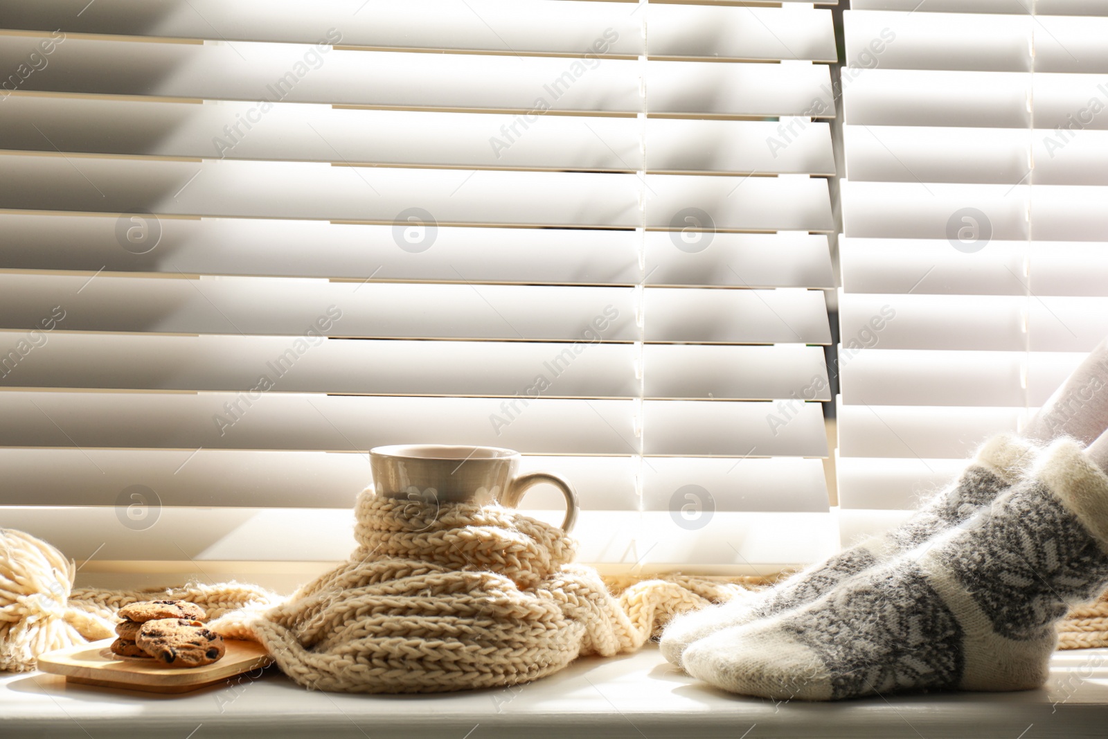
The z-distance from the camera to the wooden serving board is 590 millimetres.
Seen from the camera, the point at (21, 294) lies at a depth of 726 millimetres.
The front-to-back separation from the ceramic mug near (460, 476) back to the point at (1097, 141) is 156 millimetres.
